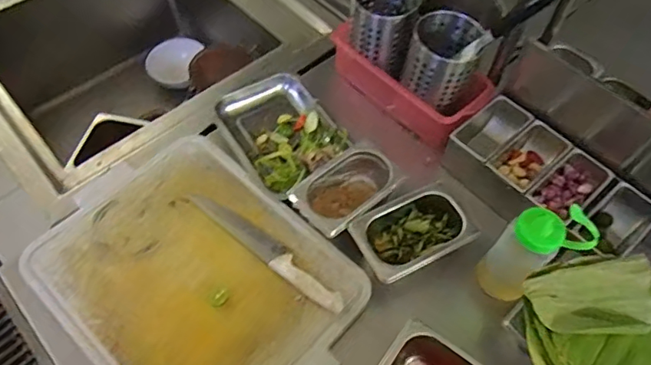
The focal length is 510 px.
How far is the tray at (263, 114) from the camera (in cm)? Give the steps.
Endpoints: (234, 153), (309, 92)
Physical size ≈ 17.6 cm
Apparent size = √((309 − 234)² + (153 − 92)²) = 97 px
Distance = focal length × physical size ÷ apparent size = 510 × 17.6 ÷ 97 = 92.5 cm
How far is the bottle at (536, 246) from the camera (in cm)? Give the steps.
Endpoints: (478, 282), (583, 211)
Physical size ≈ 17.3 cm
Apparent size = √((583 − 478)² + (282 − 211)²) = 127 px
Distance = focal length × physical size ÷ apparent size = 510 × 17.3 ÷ 127 = 69.5 cm
